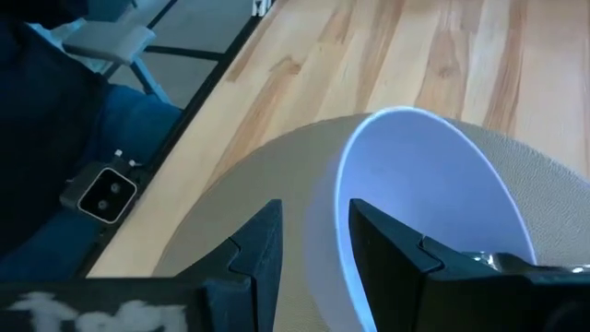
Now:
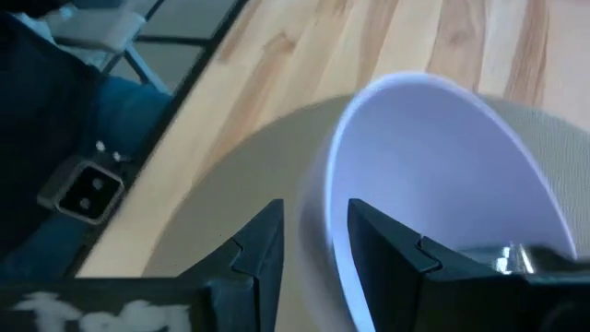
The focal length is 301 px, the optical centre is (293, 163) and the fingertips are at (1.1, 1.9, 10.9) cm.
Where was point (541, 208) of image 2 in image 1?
[506, 223]
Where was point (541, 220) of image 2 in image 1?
[506, 233]
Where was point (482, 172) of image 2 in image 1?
[461, 191]
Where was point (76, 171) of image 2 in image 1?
[97, 175]
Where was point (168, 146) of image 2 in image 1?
[179, 154]
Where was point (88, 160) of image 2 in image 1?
[106, 165]
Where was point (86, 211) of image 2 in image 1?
[102, 212]
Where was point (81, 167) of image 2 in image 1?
[101, 171]
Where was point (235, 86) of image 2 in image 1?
[244, 103]
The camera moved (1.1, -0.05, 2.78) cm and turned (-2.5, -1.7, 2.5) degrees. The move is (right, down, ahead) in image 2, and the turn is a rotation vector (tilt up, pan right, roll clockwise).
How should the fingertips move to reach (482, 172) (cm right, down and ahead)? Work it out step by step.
Match in image 1: (461, 191)
Lens distortion: small
Corrected for the turn = (461, 191) rotated by (2.5, 1.7, -2.5) degrees = (473, 171)
Parallax in x = 473 − 482 = -9 px, too small to triangulate
Estimated depth ≈ 16.7 cm
Right of the camera = (x − centre x) × depth ÷ focal length = (482 − 293) × 16.7 ÷ 301 = 10.5 cm
Down from the camera = (y − centre y) × depth ÷ focal length = (172 − 163) × 16.7 ÷ 301 = 0.5 cm
Offset = (right, down, depth) − fingertips = (10.5, 0.5, 16.7) − (1.1, 1.9, 10.9) = (9.4, -1.4, 5.8) cm
If I closed now, would that point be between the fingertips? no
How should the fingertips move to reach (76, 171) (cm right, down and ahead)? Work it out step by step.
Match in image 1: (97, 175)
Lens distortion: small
Corrected for the turn = (97, 175) rotated by (2.5, 1.7, -2.5) degrees = (110, 170)
Parallax in x = 110 − 76 = 34 px
Pixels from centre = 110 − 293 = -183 px
Depth = (focal length × move right − pixels from centre × move ahead) ÷ parallax = (301 × 1.1 − (-183) × 2.78) ÷ 34 = (331.1 − (-508.74)) ÷ 34 = 839.84 ÷ 34 = 24.7 cm
Right of the camera ≈ -18.1 cm
Down from the camera ≈ 0.7 cm
Offset = (right, down, depth) − fingertips = (-18.1, 0.7, 24.7) − (1.1, 1.9, 10.9) = (-19.2, -1.2, 13.8) cm
If I closed now, would that point be between the fingertips? no
